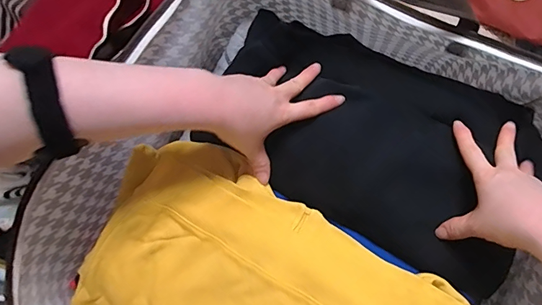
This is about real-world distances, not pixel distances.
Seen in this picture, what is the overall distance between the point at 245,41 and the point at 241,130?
0.172m

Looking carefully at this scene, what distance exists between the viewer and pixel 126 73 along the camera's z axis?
33.4cm

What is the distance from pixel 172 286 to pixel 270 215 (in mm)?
124

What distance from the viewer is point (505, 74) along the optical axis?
0.445 metres

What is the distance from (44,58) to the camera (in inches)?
11.98

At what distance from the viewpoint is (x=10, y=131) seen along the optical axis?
0.300 meters

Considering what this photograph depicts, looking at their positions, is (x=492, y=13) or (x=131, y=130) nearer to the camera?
(x=131, y=130)

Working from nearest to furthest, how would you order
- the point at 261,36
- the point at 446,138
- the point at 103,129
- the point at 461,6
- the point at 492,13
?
1. the point at 103,129
2. the point at 461,6
3. the point at 446,138
4. the point at 261,36
5. the point at 492,13

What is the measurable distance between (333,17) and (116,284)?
16.40 inches

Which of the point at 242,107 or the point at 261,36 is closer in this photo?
the point at 242,107

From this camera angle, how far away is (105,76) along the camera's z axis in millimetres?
324

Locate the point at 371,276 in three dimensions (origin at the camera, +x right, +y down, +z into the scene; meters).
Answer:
(0.098, 0.119, 0.379)

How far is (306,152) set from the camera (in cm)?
45.7

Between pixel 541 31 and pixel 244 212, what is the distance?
0.783 m

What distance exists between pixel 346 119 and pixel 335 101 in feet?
0.088

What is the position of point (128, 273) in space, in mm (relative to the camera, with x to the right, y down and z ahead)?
(-145, 126, 446)

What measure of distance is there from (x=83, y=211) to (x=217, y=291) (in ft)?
0.606

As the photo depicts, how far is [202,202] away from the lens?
1.444ft

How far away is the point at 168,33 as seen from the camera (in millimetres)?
445

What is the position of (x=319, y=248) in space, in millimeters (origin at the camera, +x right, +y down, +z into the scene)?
(51, 97, 405)

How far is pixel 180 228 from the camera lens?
1.448ft

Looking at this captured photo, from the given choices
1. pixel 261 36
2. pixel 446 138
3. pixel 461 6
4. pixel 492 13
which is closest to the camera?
pixel 461 6
